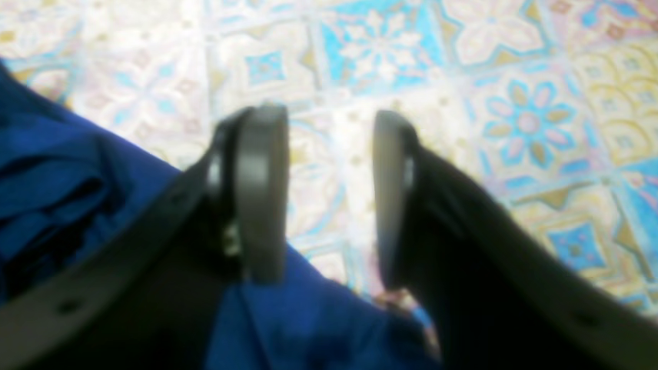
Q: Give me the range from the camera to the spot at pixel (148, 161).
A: Approximately 28 cm.
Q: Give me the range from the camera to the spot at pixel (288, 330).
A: Approximately 24 cm.
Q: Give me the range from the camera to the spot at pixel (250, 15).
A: Approximately 32 cm.
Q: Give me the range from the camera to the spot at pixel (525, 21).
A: Approximately 32 cm.
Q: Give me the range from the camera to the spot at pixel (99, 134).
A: Approximately 28 cm.
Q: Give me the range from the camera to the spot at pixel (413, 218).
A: Approximately 9 cm.
